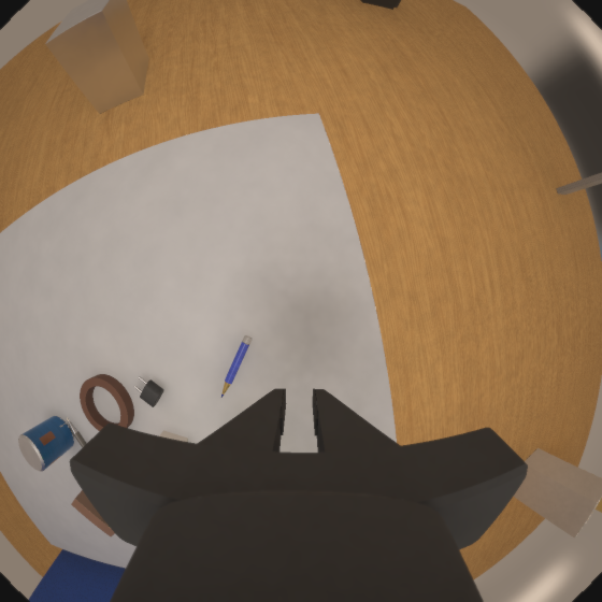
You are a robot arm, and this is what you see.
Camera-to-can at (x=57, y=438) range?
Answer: Approximately 252 millimeters.
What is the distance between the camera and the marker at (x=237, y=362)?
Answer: Approximately 338 millimeters.
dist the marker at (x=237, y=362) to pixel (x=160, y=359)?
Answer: Approximately 122 millimeters.
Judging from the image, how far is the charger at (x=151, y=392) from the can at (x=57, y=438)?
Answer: Approximately 254 millimeters.
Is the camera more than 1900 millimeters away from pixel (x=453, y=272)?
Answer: Nope.
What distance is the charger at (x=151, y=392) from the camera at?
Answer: Approximately 308 millimeters.
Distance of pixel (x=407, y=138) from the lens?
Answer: Approximately 1062 millimeters.
